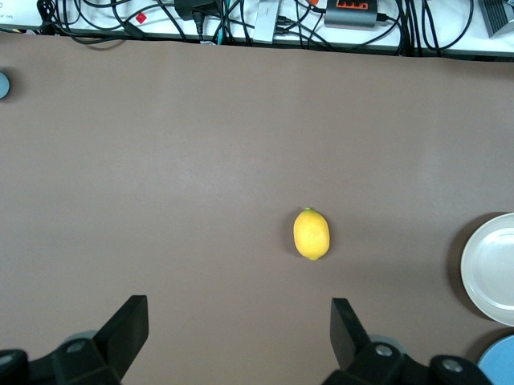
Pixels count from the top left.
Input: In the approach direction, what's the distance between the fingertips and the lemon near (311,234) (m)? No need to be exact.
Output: 0.37 metres
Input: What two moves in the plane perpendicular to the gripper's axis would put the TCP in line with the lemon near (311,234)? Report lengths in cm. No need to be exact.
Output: 10 centimetres to the right; 4 centimetres down
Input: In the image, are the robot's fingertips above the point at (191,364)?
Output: yes
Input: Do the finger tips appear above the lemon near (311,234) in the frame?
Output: no
